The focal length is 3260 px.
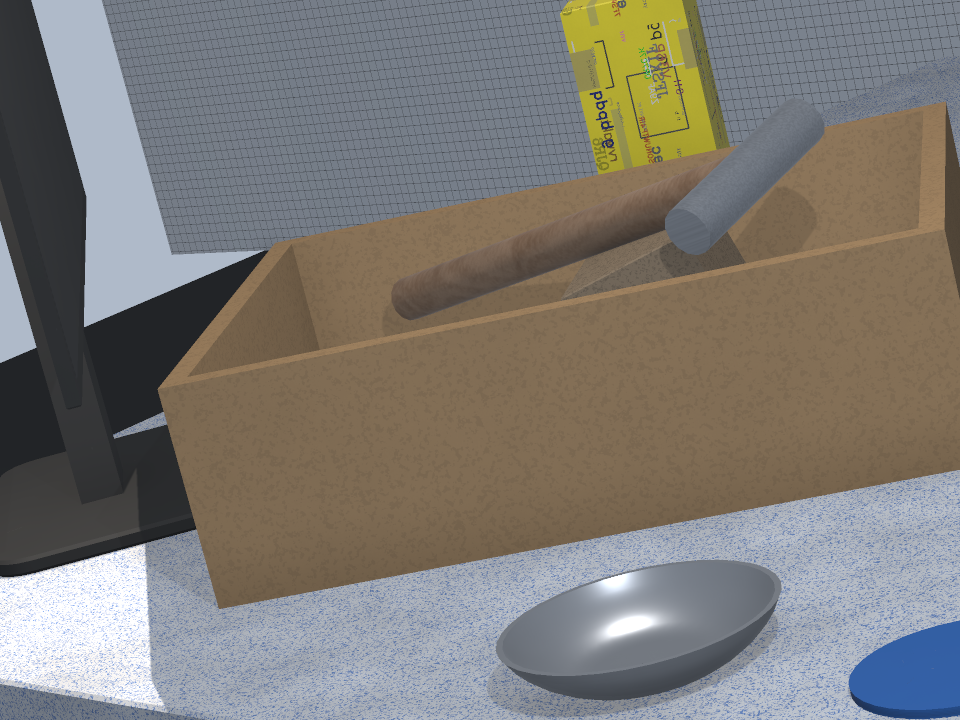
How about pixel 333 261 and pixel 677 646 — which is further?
pixel 333 261

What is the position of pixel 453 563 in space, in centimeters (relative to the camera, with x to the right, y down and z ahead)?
(-1.3, 10.3, 164.3)

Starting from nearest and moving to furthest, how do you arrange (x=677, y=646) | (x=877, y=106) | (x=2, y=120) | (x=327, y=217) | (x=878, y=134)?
(x=677, y=646) < (x=2, y=120) < (x=878, y=134) < (x=877, y=106) < (x=327, y=217)

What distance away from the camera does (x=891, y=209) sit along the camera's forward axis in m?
1.854

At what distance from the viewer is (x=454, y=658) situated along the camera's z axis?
1507 millimetres

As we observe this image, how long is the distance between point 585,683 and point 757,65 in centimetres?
476.4

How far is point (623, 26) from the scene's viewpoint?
1887mm

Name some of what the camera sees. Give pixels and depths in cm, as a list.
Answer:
- bowl (641, 629): 146.4 cm
- hammer (627, 218): 169.8 cm

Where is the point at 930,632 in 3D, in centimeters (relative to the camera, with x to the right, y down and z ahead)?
(19.1, 11.5, 137.9)

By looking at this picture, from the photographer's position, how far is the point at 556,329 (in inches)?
63.01

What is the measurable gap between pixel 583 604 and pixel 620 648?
3.2 cm

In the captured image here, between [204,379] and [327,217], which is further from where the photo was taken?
[327,217]

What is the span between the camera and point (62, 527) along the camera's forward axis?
1854 millimetres

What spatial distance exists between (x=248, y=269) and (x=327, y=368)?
537.5 centimetres

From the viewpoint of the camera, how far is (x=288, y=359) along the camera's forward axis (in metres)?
1.631

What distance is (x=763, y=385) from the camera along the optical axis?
1594mm

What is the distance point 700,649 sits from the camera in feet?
4.469

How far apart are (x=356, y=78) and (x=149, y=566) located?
198.39 inches
